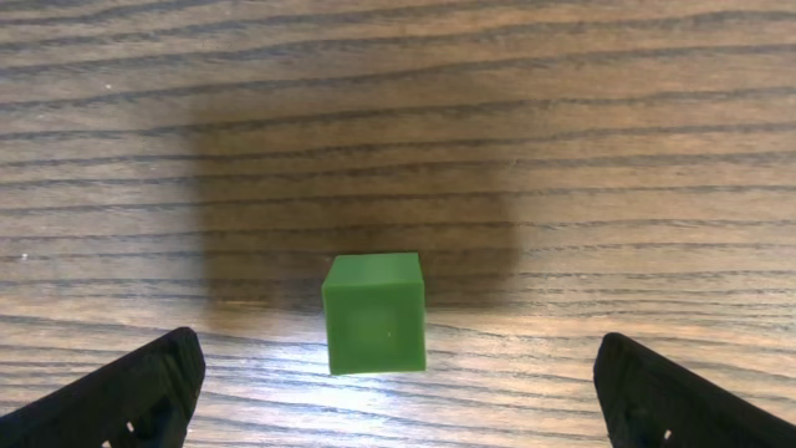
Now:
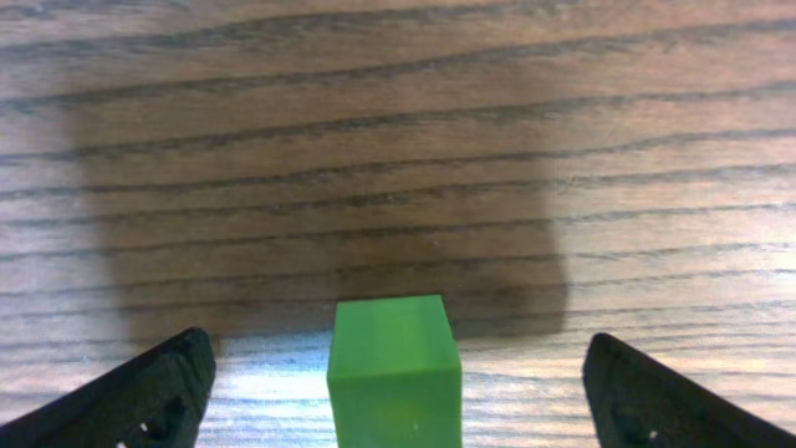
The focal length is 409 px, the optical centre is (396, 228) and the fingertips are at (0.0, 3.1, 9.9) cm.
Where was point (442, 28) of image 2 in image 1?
[416, 50]
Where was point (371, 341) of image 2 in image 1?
[356, 271]
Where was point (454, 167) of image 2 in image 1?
[426, 149]
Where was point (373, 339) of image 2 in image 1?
[358, 270]
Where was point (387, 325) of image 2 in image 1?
[370, 264]
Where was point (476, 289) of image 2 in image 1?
[445, 249]
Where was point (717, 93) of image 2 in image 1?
[618, 100]
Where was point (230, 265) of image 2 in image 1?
[256, 221]
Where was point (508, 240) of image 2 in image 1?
[468, 209]
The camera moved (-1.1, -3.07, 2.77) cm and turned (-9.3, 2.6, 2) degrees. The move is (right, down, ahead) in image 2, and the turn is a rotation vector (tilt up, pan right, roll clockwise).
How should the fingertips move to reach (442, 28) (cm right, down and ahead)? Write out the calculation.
Match in image 1: (416, 50)
Lens distortion: small
Without the rotation = (416, 50) rotated by (9.3, -2.6, -2) degrees = (390, -36)
Parallax in y = -36 - 28 = -64 px
Pixels from centre = -36 - 228 = -264 px
Depth = (focal length * move down - pixels from centre * move ahead) / parallax = (409 * (-3.07) - (-264) * 2.77) / (-64) = (-1255.63 - (-731.28)) / (-64) = -524.35 / (-64) = 8.2 cm
Right of the camera = (x - centre x) * depth / focal length = (442 - 396) * 8.2 / 409 = 0.9 cm
Down from the camera = (y - centre y) * depth / focal length = (28 - 228) * 8.2 / 409 = -4.0 cm
Offset = (right, down, depth) - fingertips = (0.9, -4.0, 8.2) - (0.0, 3.1, 9.9) = (0.9, -7.1, -1.7) cm
Would the fingertips close on that exact spot? no
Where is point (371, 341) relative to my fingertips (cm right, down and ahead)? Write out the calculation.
Match in image 1: (356, 271)
Lens distortion: small
Without the rotation = (356, 271) rotated by (9.3, -2.6, -2) degrees = (338, 206)
Parallax in y = 206 - 341 = -135 px
Pixels from centre = 206 - 228 = -22 px
Depth = (focal length * move down - pixels from centre * move ahead) / parallax = (409 * (-3.07) - (-22) * 2.77) / (-135) = (-1255.63 - (-60.94)) / (-135) = -1194.69 / (-135) = 8.8 cm
Right of the camera = (x - centre x) * depth / focal length = (371 - 396) * 8.8 / 409 = -0.5 cm
Down from the camera = (y - centre y) * depth / focal length = (341 - 228) * 8.8 / 409 = 2.4 cm
Offset = (right, down, depth) - fingertips = (-0.5, 2.4, 8.8) - (0.0, 3.1, 9.9) = (-0.5, -0.7, -1.1) cm
Would the fingertips close on that exact spot? maybe
